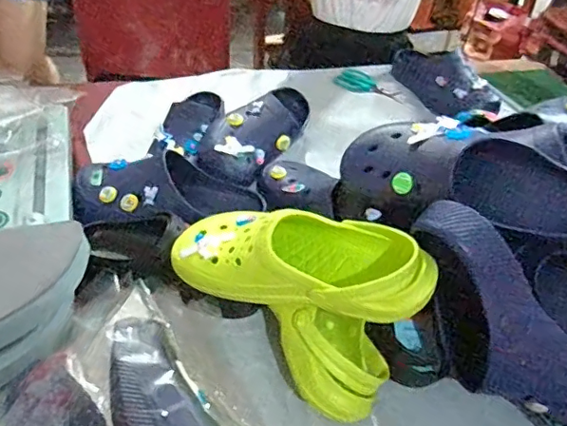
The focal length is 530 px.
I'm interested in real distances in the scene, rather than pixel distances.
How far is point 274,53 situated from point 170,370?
51.85 inches

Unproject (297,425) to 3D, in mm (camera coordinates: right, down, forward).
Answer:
(15, 234, 582)

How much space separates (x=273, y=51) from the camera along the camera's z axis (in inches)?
64.31

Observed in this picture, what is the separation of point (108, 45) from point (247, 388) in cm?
122.2

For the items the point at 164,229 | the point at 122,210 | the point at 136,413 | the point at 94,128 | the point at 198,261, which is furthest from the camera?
the point at 94,128

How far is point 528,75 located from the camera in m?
1.170

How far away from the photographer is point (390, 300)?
0.509 meters

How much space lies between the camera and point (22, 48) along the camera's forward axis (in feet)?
4.497

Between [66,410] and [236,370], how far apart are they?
203 mm

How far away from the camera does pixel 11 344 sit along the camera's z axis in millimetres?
535

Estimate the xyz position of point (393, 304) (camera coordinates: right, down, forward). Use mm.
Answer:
(105, 88, 510)

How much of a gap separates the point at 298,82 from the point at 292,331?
2.181ft

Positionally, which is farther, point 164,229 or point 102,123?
point 102,123

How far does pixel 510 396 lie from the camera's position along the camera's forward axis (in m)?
0.533

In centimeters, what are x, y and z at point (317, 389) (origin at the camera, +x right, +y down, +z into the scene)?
(3.5, 18.2, 54.6)

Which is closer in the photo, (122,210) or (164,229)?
(164,229)

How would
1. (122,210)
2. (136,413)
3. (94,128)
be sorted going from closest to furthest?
(136,413) < (122,210) < (94,128)

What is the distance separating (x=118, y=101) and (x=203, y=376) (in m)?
0.608

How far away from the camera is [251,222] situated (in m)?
0.600

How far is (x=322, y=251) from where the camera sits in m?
0.595

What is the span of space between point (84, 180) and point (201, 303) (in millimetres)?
275

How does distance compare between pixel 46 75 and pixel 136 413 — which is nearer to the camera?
pixel 136 413

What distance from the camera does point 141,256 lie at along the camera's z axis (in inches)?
25.57
